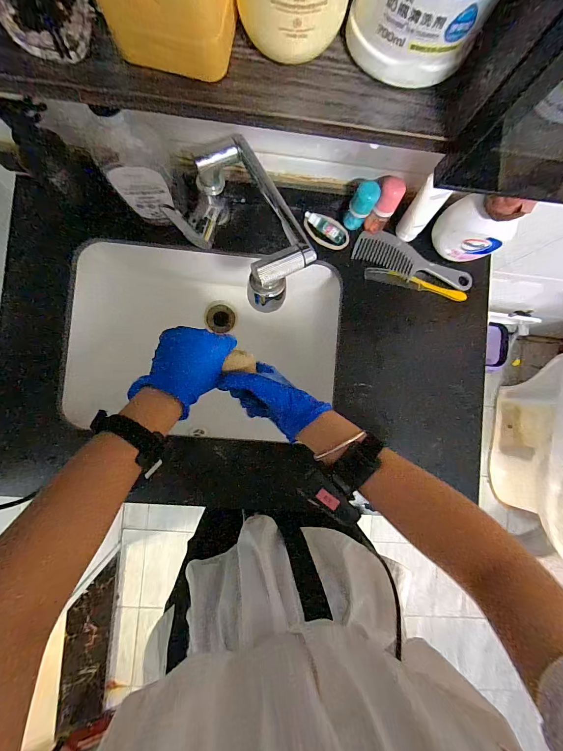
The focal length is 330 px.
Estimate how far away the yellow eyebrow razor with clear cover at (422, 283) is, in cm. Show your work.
Endpoints: (364, 271), (467, 297)
Actual size ~ 18.2 cm
Apparent size = sqrt((467 - 364)**2 + (297 - 271)**2) = 106 px
Depth = focal length * actual size / apparent size = 330 * 18.2 / 106 = 56.7 cm
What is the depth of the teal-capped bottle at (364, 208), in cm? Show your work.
Endpoints: (375, 181), (348, 230)
Actual size ~ 8.8 cm
Apparent size = sqrt((375 - 348)**2 + (230 - 181)**2) = 56 px
Depth = focal length * actual size / apparent size = 330 * 8.8 / 56 = 51.9 cm
